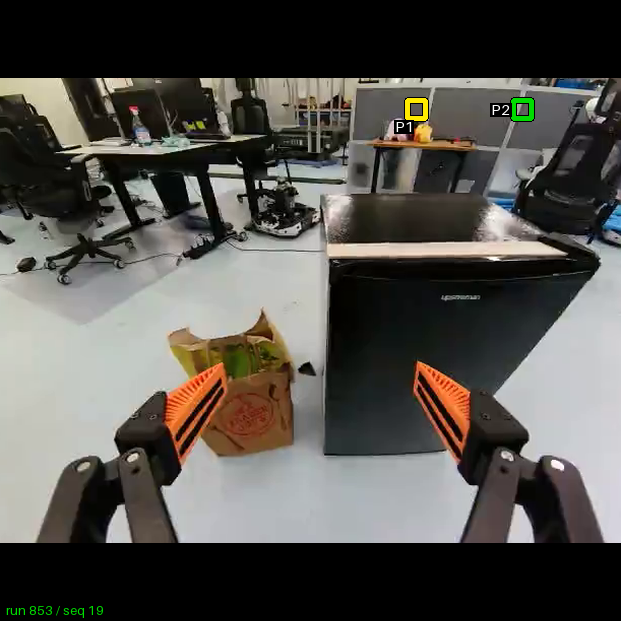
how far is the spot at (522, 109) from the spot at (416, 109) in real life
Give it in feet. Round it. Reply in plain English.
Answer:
Straight line: 3 feet.
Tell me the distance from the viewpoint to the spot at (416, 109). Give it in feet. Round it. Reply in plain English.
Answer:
About 8 feet from the camera.
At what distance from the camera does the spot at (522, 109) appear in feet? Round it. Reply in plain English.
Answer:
About 7 feet.
